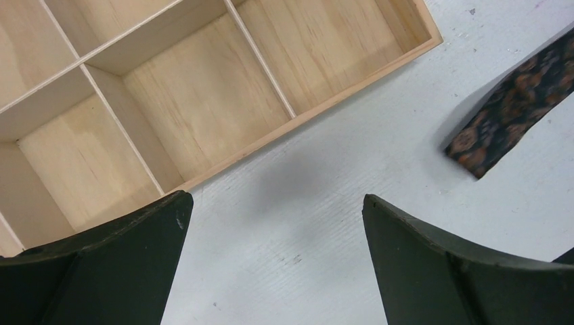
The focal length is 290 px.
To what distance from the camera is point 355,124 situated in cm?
25.1

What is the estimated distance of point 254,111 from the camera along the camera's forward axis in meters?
0.247

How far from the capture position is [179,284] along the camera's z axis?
0.874ft

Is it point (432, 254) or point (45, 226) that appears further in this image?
point (45, 226)

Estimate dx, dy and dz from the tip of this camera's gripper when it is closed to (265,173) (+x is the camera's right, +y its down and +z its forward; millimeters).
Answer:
(-13, -10, 106)

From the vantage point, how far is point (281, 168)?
0.837 ft

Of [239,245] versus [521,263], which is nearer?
[521,263]

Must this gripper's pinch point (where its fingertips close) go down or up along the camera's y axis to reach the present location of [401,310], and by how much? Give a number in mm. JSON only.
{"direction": "down", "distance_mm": 32}

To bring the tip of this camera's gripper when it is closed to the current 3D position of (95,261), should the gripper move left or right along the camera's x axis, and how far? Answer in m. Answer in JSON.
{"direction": "left", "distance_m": 0.045}

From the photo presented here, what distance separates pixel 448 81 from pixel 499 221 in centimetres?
13.2

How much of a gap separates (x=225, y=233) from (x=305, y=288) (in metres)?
0.088

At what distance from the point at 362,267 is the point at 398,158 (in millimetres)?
102

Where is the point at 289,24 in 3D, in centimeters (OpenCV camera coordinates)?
(0.3, -11.7, 24.0)

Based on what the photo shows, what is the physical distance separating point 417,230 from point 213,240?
204 mm

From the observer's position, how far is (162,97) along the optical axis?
24.6cm

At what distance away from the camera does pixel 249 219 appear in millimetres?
260

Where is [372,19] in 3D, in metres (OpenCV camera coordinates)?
(0.072, -0.120, 0.240)

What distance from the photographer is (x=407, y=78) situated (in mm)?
247

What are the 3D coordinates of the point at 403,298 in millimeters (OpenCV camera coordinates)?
(39, 44, 97)

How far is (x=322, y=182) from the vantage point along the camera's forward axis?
0.256m

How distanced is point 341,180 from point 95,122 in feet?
0.712

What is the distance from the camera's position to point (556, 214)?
25.6 cm

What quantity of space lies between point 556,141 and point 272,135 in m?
0.247

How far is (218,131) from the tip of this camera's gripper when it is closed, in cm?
12.1
